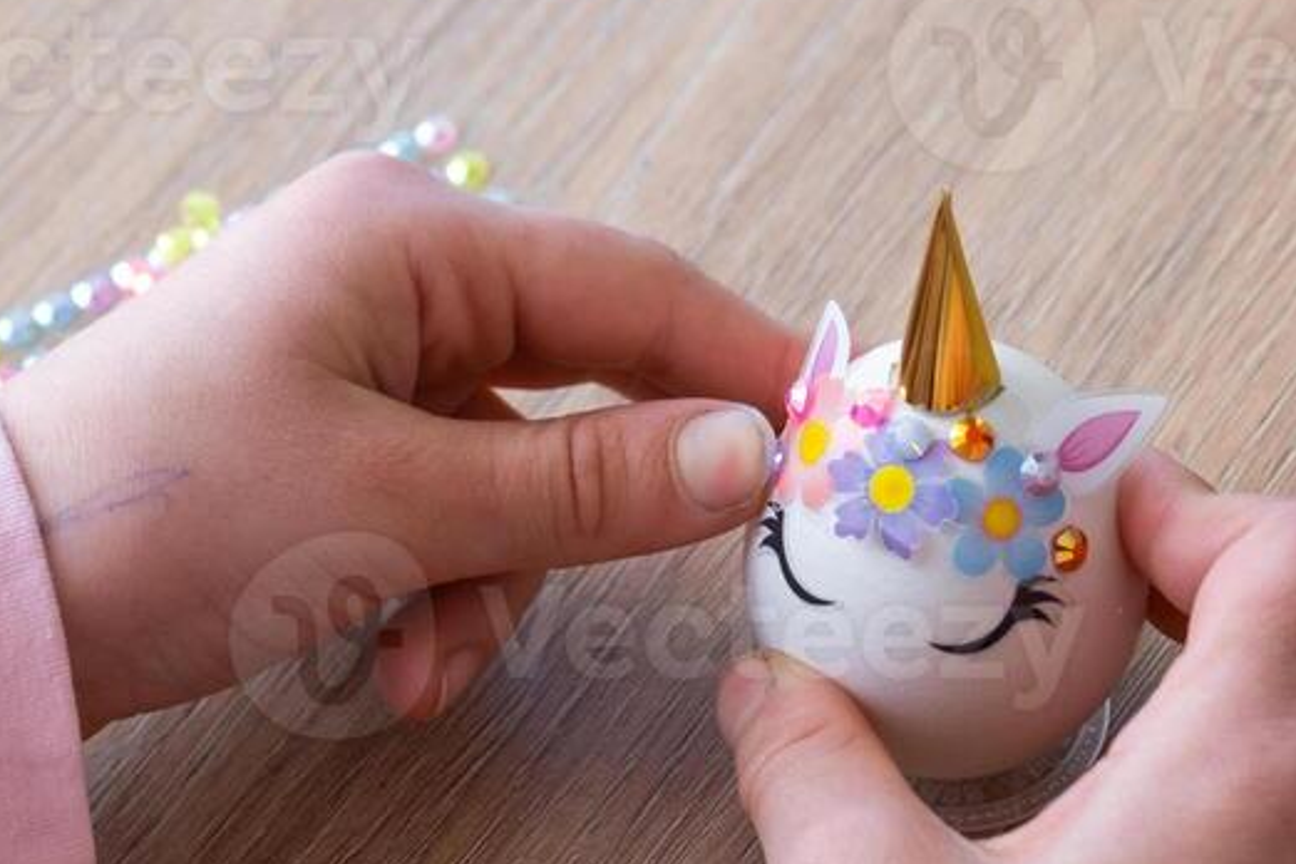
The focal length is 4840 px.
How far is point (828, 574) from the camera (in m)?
0.59
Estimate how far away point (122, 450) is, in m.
0.61
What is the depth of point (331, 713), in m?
0.62
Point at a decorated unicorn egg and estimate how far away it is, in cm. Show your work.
Position in the image: (952, 537)
Endpoints: (937, 207), (986, 770)
Apparent size = √((986 − 937)² + (770 − 207)²) = 565 px
Real size ≈ 6.9 cm
Distance = focal length × real size ÷ apparent size = 4840 × 6.9 ÷ 565 = 59.1 cm
